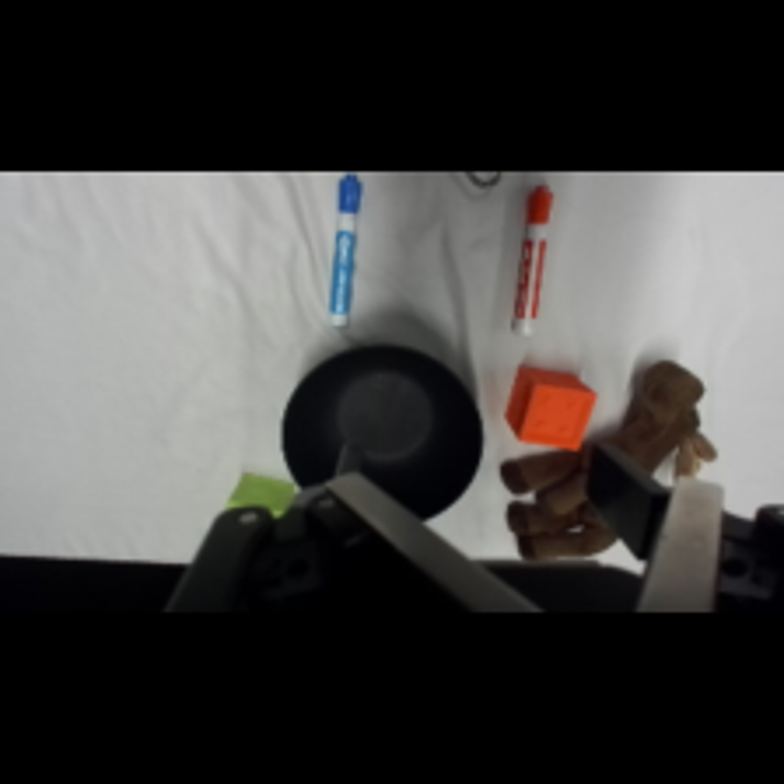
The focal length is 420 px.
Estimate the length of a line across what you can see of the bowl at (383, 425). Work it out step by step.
Actual span ≈ 17.5 cm
Opposite edges: (287, 401), (481, 447)
Apparent span = √((481 − 287)² + (447 − 401)²) = 199 px
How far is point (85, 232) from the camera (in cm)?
36.7
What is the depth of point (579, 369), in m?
0.405
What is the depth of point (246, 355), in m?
0.402
